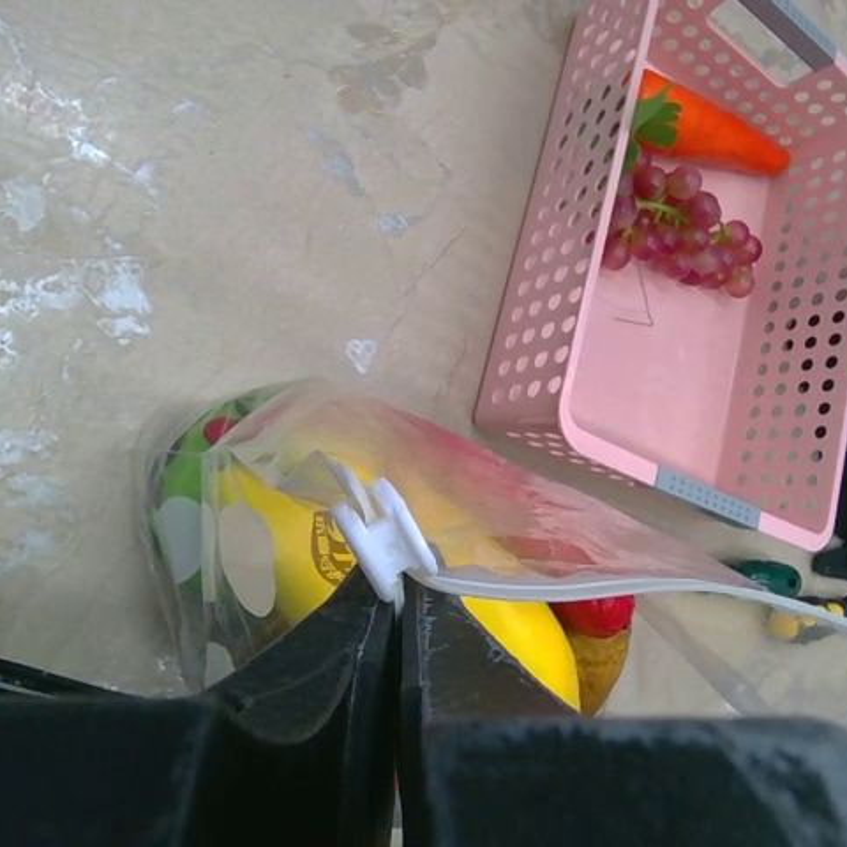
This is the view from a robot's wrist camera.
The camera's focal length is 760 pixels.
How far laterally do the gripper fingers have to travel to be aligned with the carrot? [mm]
Right by 175 millimetres
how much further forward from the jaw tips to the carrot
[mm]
361 millimetres
